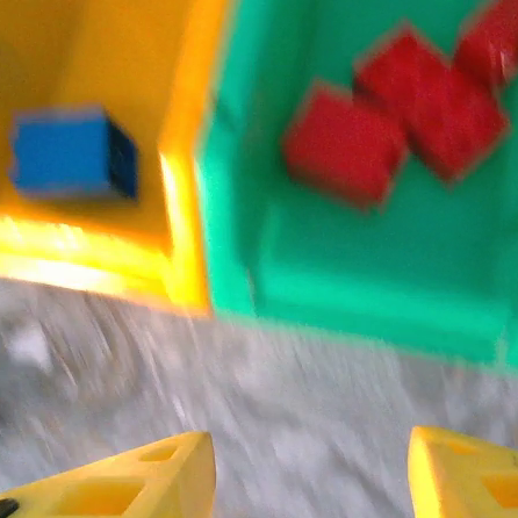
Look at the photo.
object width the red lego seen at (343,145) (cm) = 4
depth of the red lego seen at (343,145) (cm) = 17
